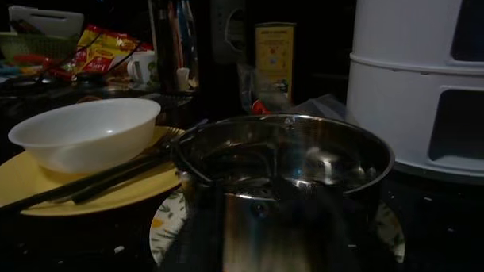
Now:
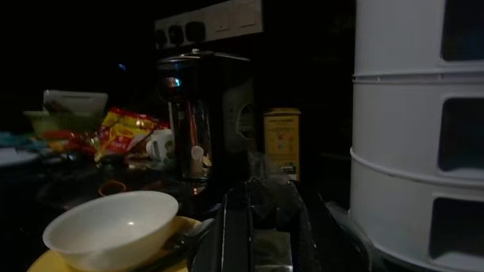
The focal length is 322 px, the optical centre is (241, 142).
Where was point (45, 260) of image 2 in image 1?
[15, 161]
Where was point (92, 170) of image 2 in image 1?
[68, 89]
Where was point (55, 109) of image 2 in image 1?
[25, 30]
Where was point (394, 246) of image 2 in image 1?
[393, 148]
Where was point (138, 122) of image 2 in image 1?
[118, 43]
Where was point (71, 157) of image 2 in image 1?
[45, 80]
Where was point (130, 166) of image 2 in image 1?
[110, 87]
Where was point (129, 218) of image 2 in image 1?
[108, 125]
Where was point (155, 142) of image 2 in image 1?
[136, 62]
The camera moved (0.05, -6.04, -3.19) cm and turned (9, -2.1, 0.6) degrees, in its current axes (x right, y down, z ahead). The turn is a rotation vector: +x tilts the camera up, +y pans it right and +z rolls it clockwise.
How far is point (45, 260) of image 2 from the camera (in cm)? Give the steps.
Same point in image 1: (15, 161)
Lens distortion: small
With the camera's turn undone = (15, 161) rotated by (-9, 2.1, -0.6) degrees = (28, 214)
Disparity in y = 214 − 260 = -46 px
Pixels from centre = 214 − 142 = 72 px
Depth = (focal length × move down − pixels from centre × move ahead) ÷ disparity = (322 × (-6.04) − 72 × (-3.19)) ÷ (-46) = (-1944.88 − (-229.68)) ÷ (-46) = -1715.2 ÷ (-46) = 37.3 cm
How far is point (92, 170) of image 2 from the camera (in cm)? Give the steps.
Same point in image 1: (68, 89)
Lens distortion: small
With the camera's turn undone = (68, 89) rotated by (-9, 2.1, -0.6) degrees = (85, 142)
Disparity in y = 142 − 170 = -28 px
Pixels from centre = 142 − 142 = 0 px
Depth = (focal length × move down − pixels from centre × move ahead) ÷ disparity = (322 × (-6.04) − 0 × (-3.19)) ÷ (-28) = (-1944.88 − 0) ÷ (-28) = -1944.88 ÷ (-28) = 69.5 cm
